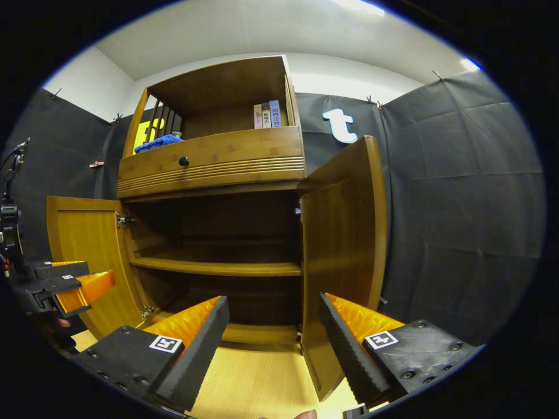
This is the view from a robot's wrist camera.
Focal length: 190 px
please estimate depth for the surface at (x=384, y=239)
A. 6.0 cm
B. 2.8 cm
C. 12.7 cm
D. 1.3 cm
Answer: C. 12.7 cm
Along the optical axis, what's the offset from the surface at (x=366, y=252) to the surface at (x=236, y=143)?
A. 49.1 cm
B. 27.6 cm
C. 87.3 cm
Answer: B. 27.6 cm
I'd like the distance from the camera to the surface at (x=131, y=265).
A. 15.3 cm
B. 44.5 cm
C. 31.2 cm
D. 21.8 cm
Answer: B. 44.5 cm
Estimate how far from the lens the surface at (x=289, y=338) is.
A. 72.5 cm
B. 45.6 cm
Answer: B. 45.6 cm
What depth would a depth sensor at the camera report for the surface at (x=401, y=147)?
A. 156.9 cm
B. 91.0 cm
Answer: B. 91.0 cm
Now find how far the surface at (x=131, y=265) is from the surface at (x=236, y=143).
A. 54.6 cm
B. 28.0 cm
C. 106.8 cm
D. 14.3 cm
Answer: A. 54.6 cm
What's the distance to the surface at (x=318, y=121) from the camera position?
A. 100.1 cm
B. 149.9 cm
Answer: A. 100.1 cm
